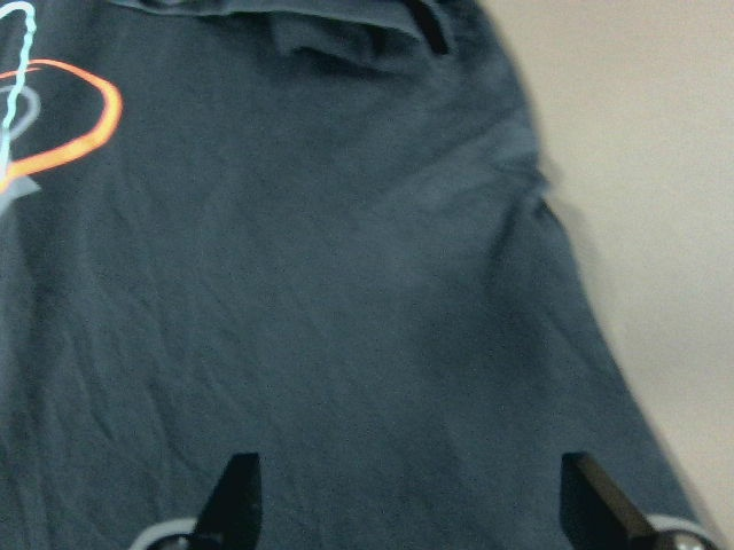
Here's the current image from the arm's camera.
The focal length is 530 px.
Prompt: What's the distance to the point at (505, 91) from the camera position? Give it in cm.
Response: 25.5 centimetres

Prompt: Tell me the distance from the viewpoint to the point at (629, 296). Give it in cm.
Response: 22.7 centimetres

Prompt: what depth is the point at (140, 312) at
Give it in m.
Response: 0.265 metres

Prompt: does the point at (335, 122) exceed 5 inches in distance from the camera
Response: Yes

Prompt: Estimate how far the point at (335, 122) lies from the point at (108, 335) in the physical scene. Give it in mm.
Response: 156 millimetres

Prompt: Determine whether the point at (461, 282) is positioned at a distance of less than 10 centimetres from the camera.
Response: No

